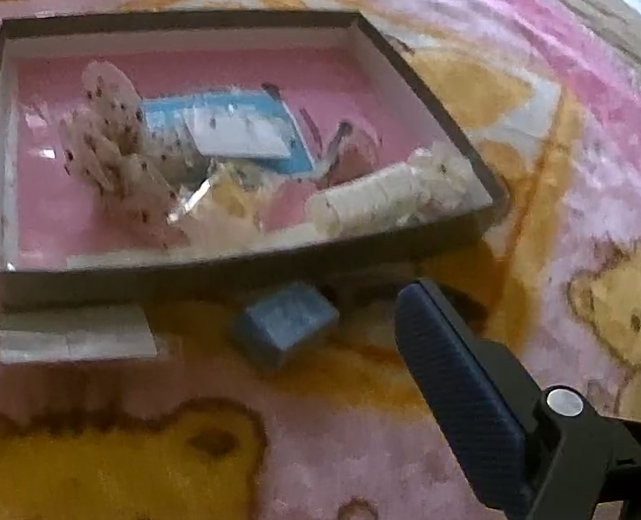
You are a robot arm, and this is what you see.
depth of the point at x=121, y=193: 27.4 centimeters
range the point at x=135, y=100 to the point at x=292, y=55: 17.6 centimeters
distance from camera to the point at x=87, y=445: 21.2 centimeters
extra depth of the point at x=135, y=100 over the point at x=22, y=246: 4.1 centimeters
